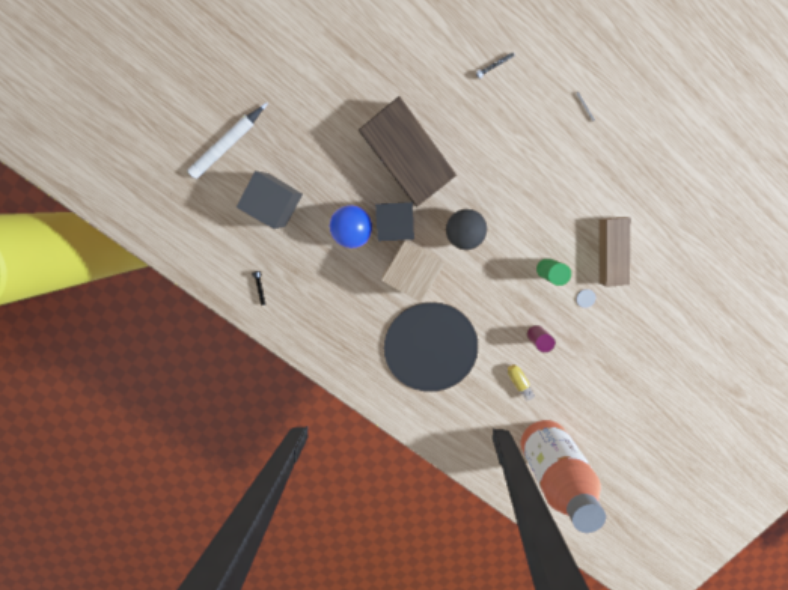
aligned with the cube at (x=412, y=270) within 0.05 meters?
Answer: yes
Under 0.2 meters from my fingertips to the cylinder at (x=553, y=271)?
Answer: no
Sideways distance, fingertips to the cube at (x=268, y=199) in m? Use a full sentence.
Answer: For the fingers to line up with the cube at (x=268, y=199), the hand should shift 0.126 meters left.
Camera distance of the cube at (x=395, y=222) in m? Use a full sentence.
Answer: From the look of it, the cube at (x=395, y=222) is 0.363 meters from the camera.
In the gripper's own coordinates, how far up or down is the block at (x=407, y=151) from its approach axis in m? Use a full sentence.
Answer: Viewed through the wrist-mounted camera, the block at (x=407, y=151) is displaced vertically from the gripper's boresight by 0.129 meters up.
